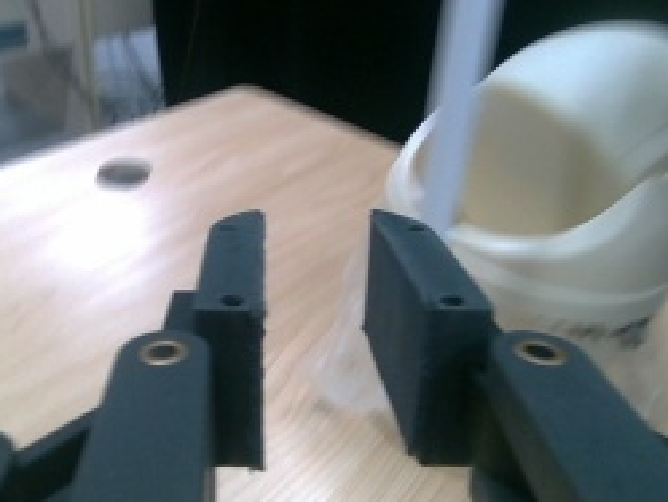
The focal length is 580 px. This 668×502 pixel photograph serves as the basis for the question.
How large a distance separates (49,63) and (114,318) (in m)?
1.561

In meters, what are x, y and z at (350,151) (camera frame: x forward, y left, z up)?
(0.617, -0.015, 0.105)

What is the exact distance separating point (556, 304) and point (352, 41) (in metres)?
1.213

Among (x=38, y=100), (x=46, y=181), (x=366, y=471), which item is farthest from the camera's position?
(x=38, y=100)

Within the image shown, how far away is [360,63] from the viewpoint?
135.6 centimetres

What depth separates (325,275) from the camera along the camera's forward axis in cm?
44.7

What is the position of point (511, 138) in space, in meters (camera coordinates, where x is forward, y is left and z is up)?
(0.283, -0.081, 0.053)

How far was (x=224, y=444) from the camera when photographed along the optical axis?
78 millimetres

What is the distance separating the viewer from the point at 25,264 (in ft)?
1.326

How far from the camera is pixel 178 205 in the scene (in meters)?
0.494

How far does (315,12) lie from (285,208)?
1026 mm

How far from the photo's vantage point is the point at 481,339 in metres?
0.077

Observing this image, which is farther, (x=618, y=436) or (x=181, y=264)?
(x=181, y=264)

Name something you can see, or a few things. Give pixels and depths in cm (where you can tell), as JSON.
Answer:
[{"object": "bin", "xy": [572, 216], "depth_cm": 26.4}, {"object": "blurred strip", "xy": [470, 38]}]

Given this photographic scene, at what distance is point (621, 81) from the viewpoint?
0.250 m

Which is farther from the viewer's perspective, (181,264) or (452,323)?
(181,264)

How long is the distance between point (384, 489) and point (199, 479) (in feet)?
0.932

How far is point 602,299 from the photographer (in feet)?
0.811
